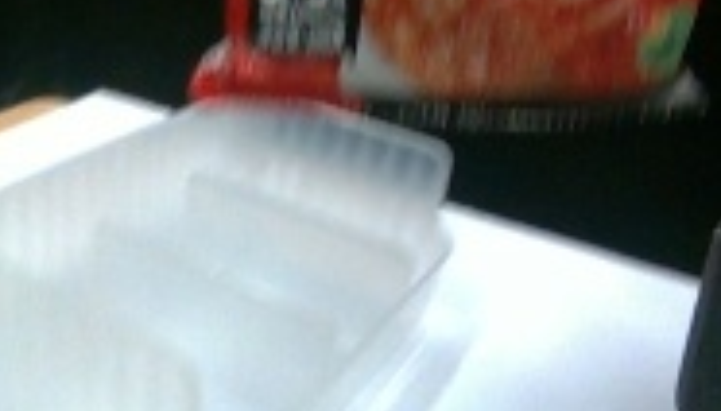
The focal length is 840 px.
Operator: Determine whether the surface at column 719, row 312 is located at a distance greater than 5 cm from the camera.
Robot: Yes.
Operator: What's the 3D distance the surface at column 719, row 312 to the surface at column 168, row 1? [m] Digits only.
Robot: 1.306
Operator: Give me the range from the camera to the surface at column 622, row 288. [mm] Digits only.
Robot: 553
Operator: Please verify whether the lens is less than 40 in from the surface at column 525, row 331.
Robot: Yes.
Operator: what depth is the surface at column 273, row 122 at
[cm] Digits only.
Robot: 47.7
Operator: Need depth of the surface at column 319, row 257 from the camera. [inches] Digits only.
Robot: 16.8
